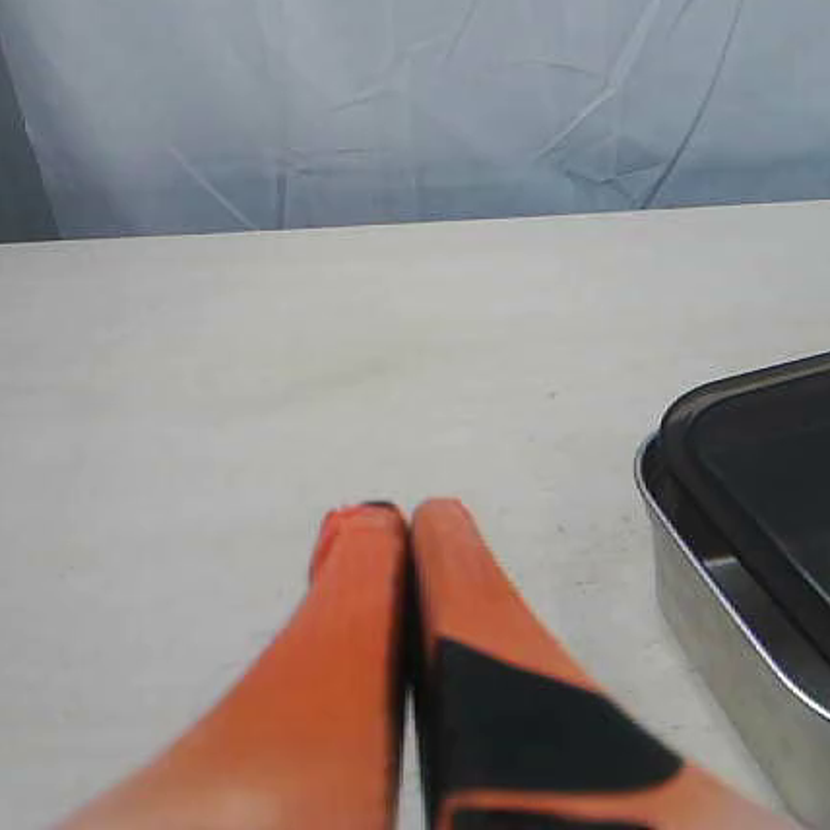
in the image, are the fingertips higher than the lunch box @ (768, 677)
Yes.

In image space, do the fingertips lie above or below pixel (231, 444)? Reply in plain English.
The fingertips appear below pixel (231, 444) in the frame.

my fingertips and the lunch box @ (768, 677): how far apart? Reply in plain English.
Distance is 18.9 centimetres.

